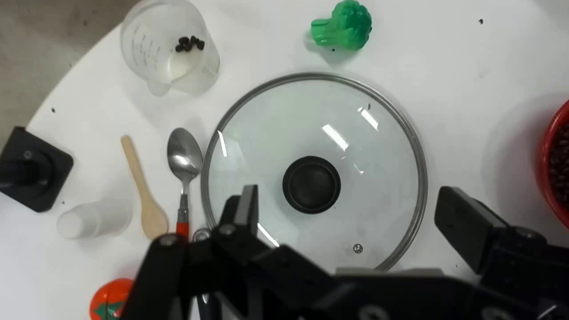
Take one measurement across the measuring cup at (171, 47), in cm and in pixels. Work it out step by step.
True size: about 9.1 cm
Edge pixels: (121, 48), (215, 47)
Apparent size = sqrt((215 - 121)^2 + (48 - 47)^2) = 94 px
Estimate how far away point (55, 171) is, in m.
0.395
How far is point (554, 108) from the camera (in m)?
0.354
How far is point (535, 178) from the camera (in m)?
0.353
